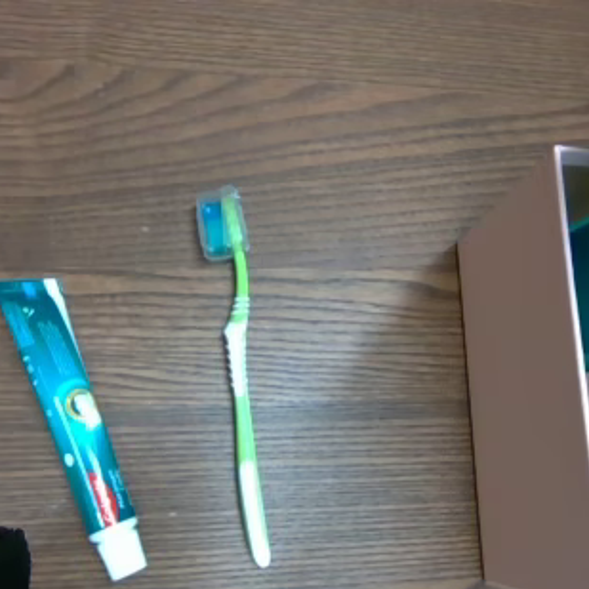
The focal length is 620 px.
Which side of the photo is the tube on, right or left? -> left
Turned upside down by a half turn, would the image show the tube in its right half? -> yes
